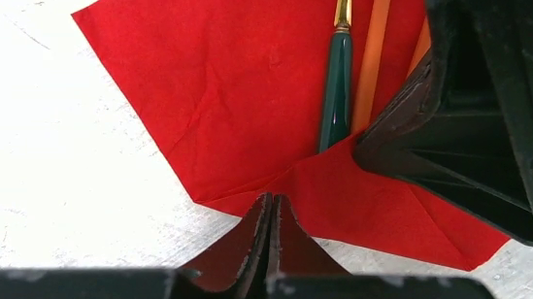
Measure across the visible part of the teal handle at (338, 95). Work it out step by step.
Actual span ≈ 5.3 cm
Endpoints: (333, 143), (346, 29)
Apparent span = sqrt((346 - 333)^2 + (143 - 29)^2) = 115 px
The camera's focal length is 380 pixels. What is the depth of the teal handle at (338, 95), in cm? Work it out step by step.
Distance = focal length * actual span / apparent span = 380 * 5.3 / 115 = 17.5 cm
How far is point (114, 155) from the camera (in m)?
0.178
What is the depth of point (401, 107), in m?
0.126
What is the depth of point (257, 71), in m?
0.178
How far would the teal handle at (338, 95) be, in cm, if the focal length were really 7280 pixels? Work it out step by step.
Distance = focal length * actual span / apparent span = 7280 * 5.3 / 115 = 335.5 cm
